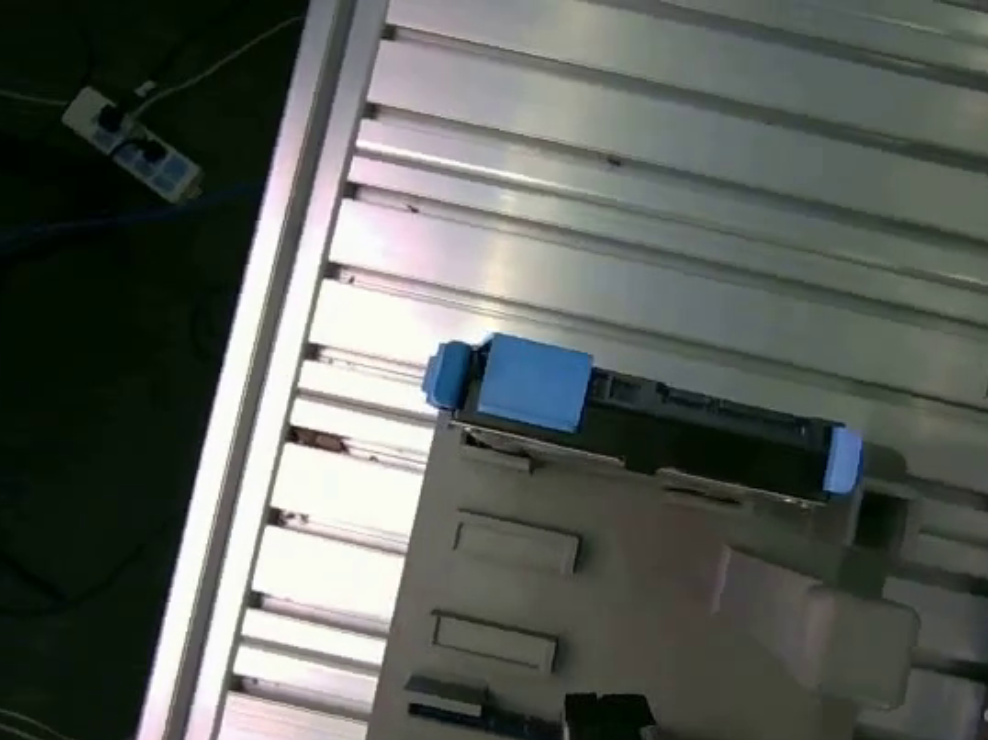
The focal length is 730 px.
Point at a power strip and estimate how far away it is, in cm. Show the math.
Position in the image: (173, 175)
Opposite edges: (72, 101), (195, 193)
Span in the image = √((195 - 72)² + (193 - 101)²) = 154 px
Actual span ≈ 24.0 cm
Depth = focal length · actual span / span in the image = 730 · 24.0 / 154 = 113.8 cm
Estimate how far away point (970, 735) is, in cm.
34.0
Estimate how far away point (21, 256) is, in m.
1.15
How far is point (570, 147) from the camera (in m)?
0.35
